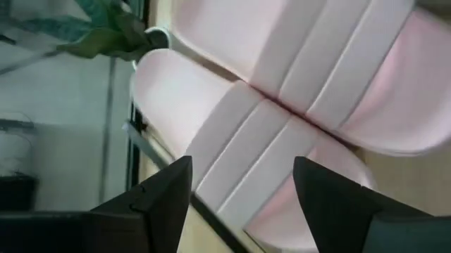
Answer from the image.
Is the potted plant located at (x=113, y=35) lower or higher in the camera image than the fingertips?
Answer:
higher
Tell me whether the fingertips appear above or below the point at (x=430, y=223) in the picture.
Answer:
above
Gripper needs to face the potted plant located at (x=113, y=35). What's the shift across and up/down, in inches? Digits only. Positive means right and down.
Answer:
-6, -3
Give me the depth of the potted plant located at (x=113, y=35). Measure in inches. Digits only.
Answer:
12
